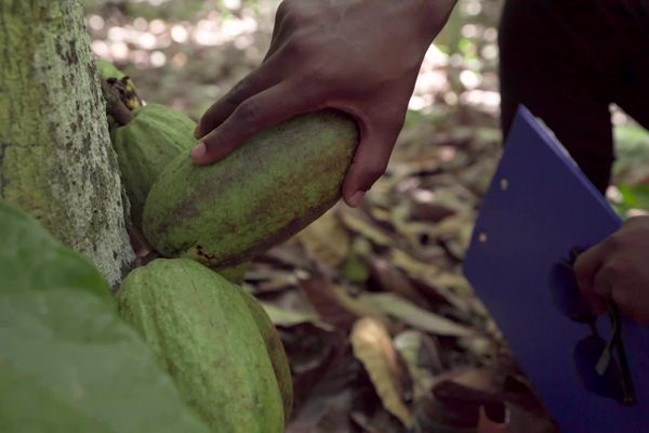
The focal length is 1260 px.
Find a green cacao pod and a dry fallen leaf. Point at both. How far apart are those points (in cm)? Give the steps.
Green cacao pod: at (251, 192), depth ≈ 88.6 cm
Dry fallen leaf: at (414, 315), depth ≈ 143.3 cm
Difference across the image ≈ 20.1 cm
Depth difference = 143.3 - 88.6 = 54.7 cm
Straight-line distance = √(difference across the image² + depth difference²) = √(20.1² + 54.7²) = 58.3 cm
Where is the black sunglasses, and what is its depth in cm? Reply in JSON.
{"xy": [594, 344], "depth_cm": 108.0}
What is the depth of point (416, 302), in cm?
149.7
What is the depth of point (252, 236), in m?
0.901
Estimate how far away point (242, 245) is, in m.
0.905
